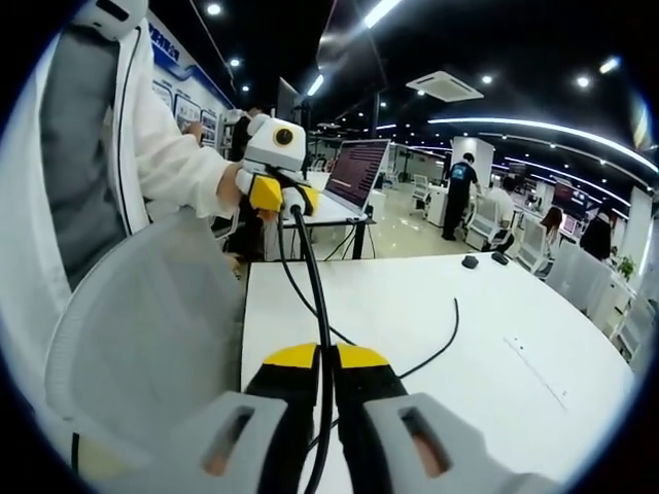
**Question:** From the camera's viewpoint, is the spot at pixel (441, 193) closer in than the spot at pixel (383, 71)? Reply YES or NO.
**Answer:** NO

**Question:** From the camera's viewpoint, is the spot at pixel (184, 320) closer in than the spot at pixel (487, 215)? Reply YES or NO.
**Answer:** YES

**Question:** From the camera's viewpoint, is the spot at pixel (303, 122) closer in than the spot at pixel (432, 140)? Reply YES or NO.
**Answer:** YES

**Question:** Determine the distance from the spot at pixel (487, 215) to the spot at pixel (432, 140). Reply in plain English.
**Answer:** The actual distance between the spot at pixel (487, 215) and the spot at pixel (432, 140) is close to 392 cm.

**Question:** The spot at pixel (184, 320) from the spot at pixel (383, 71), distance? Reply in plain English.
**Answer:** Between the spot at pixel (184, 320) and the spot at pixel (383, 71), the distance is 62 cm.

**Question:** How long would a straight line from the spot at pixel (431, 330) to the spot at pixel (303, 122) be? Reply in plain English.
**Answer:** Going straight from the spot at pixel (431, 330) to the spot at pixel (303, 122) covers 166 cm.

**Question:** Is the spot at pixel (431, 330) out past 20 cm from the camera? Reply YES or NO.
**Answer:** YES

